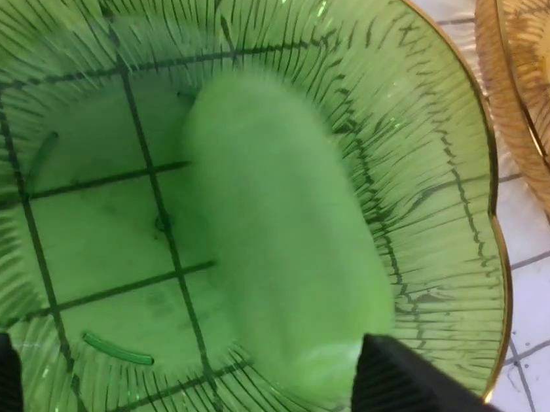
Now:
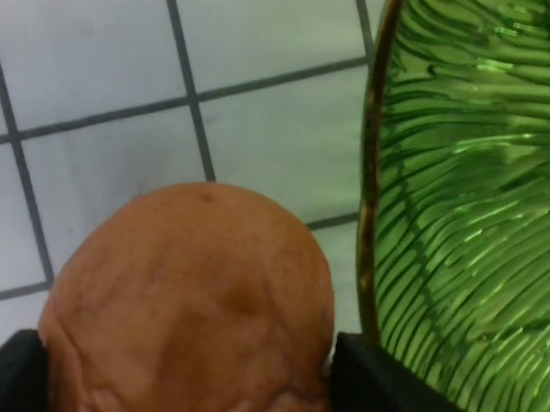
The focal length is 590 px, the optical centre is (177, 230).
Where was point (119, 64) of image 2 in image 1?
out of view
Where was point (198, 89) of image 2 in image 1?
out of view
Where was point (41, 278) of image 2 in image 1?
out of view
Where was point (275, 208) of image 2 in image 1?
out of view
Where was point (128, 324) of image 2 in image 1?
out of view
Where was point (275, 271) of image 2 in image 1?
out of view
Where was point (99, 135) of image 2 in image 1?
out of view
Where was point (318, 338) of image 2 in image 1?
moved
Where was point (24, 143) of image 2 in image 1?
out of view
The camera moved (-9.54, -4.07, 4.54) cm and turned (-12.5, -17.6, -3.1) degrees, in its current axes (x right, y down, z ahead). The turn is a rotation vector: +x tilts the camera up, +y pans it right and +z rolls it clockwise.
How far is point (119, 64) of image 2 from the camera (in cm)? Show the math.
Same point in image 1: out of view, so can't triangulate
Estimated depth ≈ 15.2 cm
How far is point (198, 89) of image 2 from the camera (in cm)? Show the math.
Same point in image 1: out of view, so can't triangulate
Estimated depth ≈ 15.4 cm
